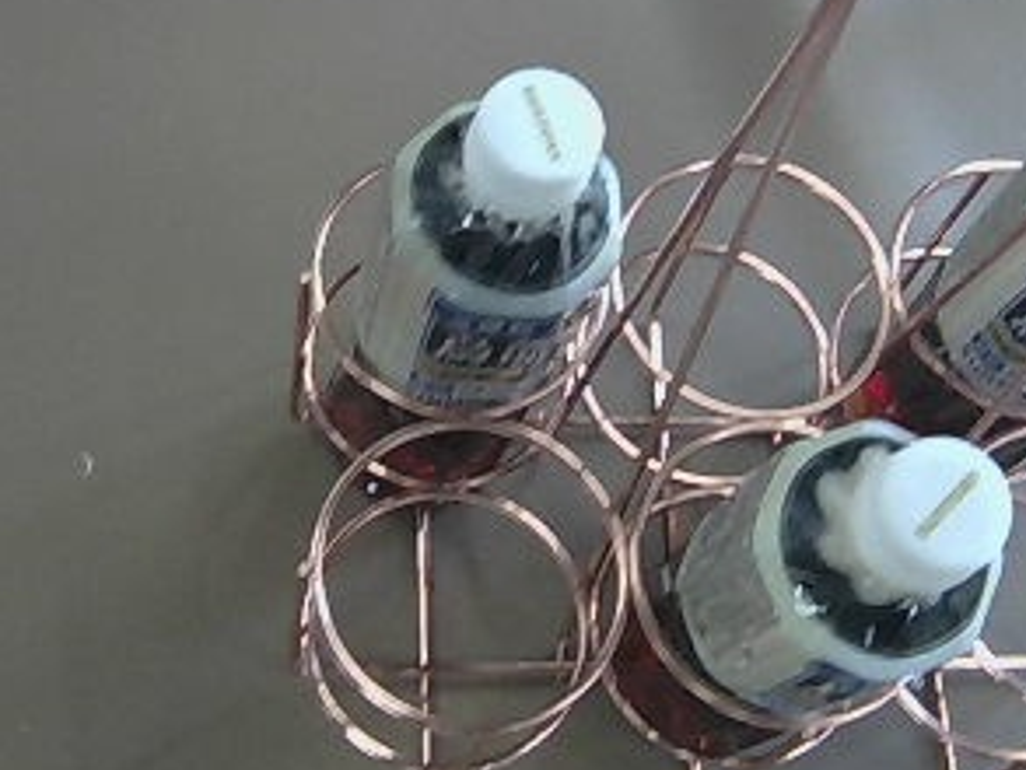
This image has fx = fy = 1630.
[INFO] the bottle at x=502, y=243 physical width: 0.057 m
